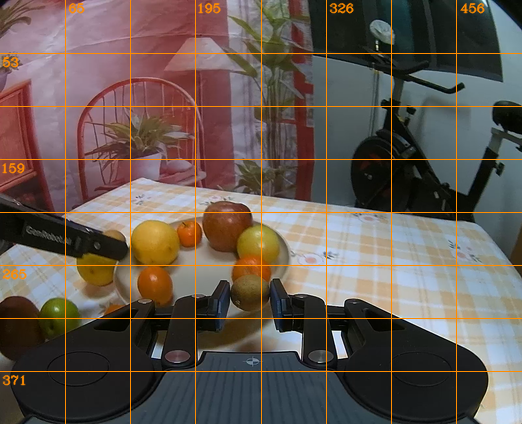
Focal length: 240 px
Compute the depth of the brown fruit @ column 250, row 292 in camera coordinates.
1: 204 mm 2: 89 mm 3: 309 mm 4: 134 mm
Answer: 4
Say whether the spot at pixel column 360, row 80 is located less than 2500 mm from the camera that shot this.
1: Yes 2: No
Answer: 1
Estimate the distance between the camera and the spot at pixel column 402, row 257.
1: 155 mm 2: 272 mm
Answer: 2
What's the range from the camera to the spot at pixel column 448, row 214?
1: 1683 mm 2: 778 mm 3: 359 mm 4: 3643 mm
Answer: 2
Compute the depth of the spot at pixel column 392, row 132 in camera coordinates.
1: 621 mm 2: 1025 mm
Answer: 2
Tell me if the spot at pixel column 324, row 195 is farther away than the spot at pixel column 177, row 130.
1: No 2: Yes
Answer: 2
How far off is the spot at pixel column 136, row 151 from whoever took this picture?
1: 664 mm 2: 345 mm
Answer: 1
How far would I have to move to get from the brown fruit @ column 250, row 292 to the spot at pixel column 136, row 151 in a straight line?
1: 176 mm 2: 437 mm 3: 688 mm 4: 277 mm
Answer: 3
